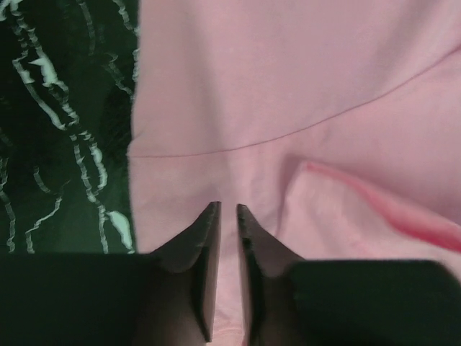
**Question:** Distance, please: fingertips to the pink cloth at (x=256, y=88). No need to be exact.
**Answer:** 72 millimetres.

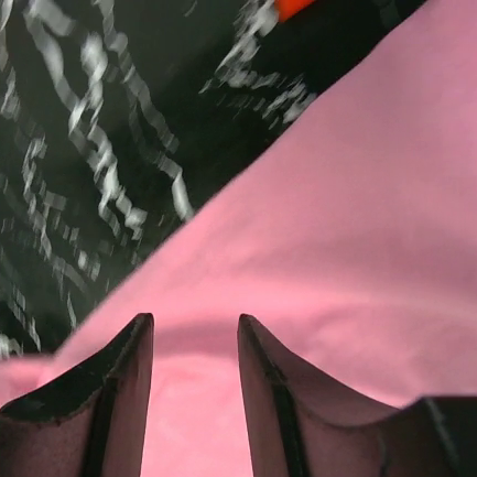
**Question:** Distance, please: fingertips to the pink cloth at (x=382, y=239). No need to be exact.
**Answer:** 125 millimetres.

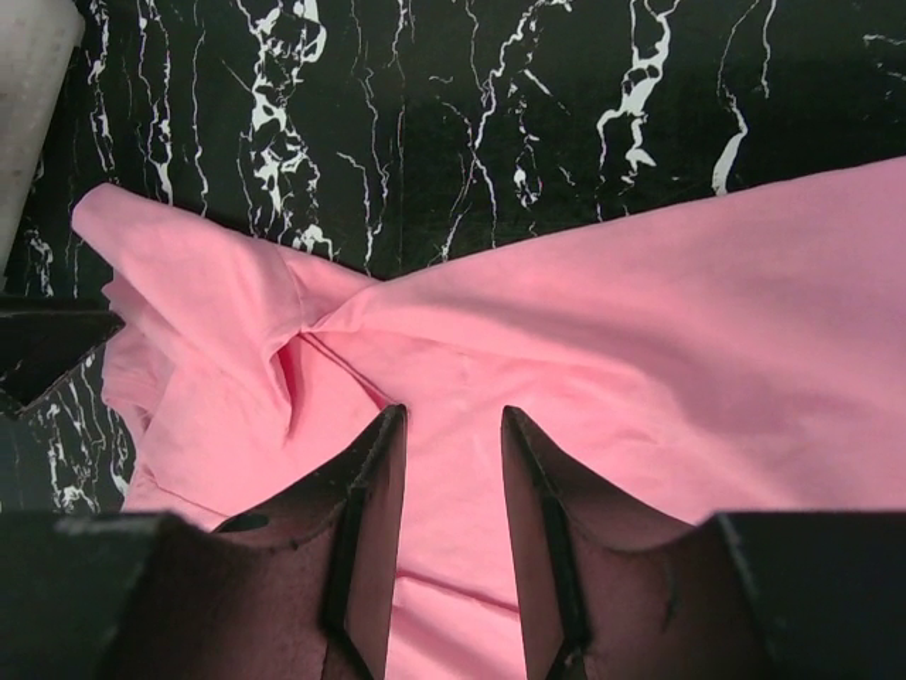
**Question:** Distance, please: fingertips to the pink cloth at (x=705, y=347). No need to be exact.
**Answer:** 152 millimetres.

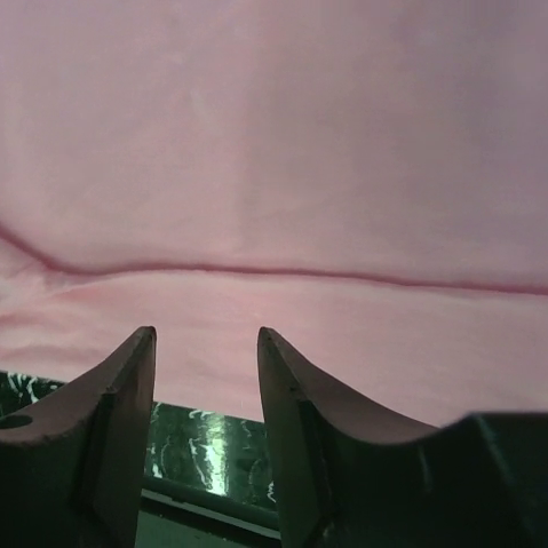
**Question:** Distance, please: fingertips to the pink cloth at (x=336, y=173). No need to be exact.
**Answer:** 126 millimetres.

